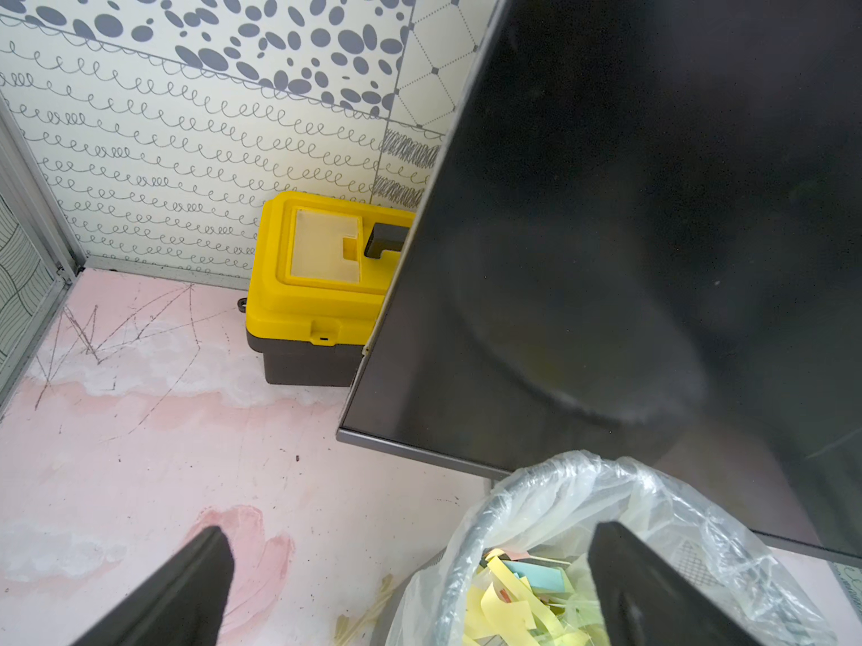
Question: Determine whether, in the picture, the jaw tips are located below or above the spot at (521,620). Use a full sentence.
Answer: In the picture, the jaw tips are above the spot at (521,620).

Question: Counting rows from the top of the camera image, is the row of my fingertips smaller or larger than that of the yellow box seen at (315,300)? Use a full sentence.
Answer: The row number is larger for the fingertips.

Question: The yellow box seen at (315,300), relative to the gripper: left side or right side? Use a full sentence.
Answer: Aligning the TCP with the yellow box seen at (315,300) requires a shift to the left.

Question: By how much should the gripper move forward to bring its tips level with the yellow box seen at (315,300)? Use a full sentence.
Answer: Along the gripper's pointing direction, the yellow box seen at (315,300) lies ahead of the fingertips by 276 mm.

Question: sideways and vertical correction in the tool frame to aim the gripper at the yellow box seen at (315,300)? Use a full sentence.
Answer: In gripper coordinates, pointing the fingers straight at the yellow box seen at (315,300) calls for a shift of 93 mm to the left and 53 mm down.

